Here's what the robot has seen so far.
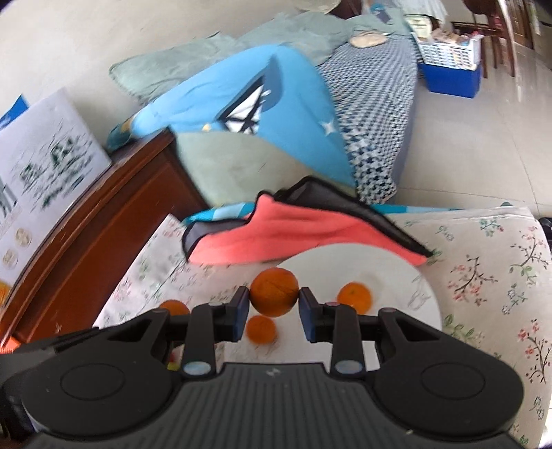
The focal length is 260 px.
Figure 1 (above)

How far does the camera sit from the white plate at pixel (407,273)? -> ~22.2 centimeters
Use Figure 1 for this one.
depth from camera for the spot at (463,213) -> ~25.1 centimeters
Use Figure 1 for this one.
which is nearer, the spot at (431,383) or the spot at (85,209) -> the spot at (431,383)
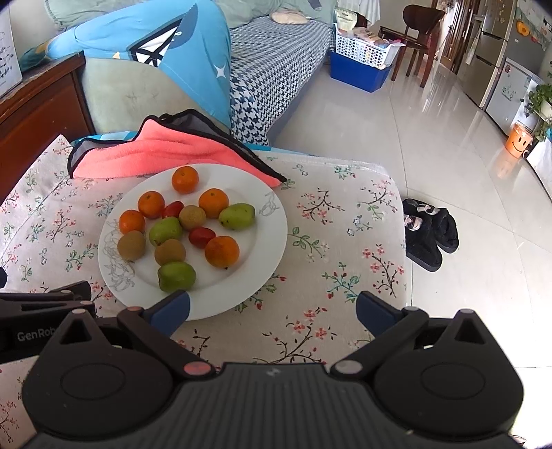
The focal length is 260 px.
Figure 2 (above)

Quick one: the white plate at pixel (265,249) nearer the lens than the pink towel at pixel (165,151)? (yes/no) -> yes
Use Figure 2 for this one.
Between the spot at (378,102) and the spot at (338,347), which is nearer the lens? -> the spot at (338,347)
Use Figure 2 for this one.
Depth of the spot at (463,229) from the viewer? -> ~76.1 centimeters
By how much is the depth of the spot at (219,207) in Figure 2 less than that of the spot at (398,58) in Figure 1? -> 58.0 centimeters
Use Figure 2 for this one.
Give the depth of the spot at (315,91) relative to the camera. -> ~133.3 centimeters
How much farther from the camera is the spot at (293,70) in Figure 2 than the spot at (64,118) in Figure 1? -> 43.7 centimeters
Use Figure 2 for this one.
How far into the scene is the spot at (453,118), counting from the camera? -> ~144.3 centimeters
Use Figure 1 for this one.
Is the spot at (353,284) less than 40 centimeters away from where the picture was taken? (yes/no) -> yes
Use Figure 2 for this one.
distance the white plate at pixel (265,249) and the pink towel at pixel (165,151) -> ~20.8 centimeters
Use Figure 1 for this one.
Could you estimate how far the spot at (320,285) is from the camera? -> ~26.8 centimeters
